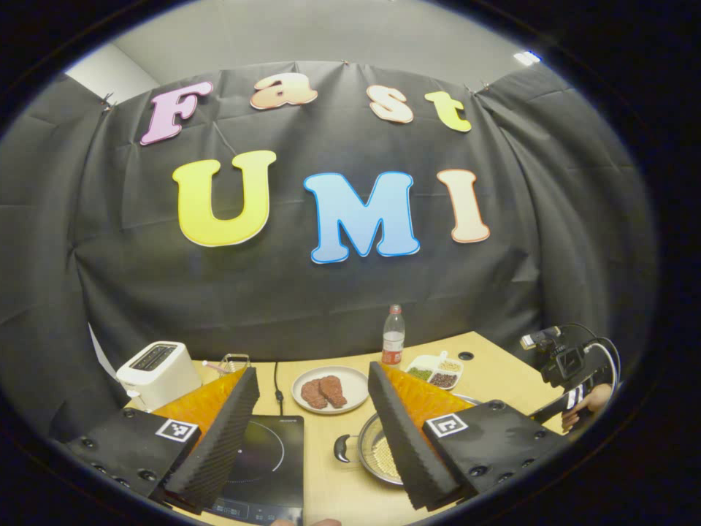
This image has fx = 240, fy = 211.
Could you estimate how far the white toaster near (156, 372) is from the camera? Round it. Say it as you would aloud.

Thirteen inches

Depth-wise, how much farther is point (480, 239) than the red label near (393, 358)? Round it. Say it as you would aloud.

Seven inches

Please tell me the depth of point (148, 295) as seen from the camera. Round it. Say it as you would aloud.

Twenty-three inches

